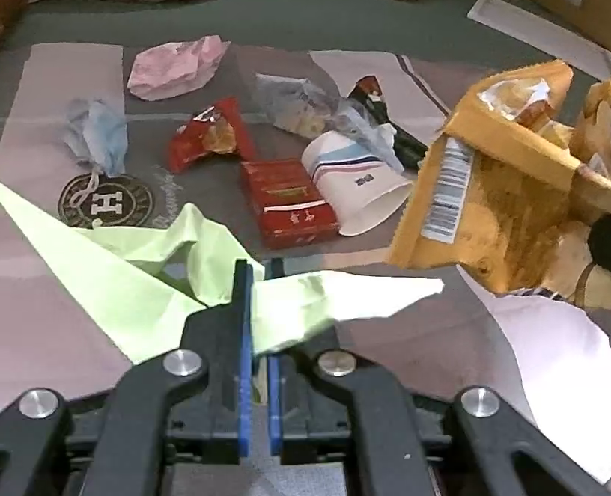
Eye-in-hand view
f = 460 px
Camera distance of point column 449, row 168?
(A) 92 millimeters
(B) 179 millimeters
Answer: (B)
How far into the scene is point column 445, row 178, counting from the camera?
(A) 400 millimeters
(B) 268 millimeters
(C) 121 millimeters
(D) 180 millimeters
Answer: (D)
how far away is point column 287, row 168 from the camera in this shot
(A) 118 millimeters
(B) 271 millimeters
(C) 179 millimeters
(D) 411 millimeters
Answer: (D)
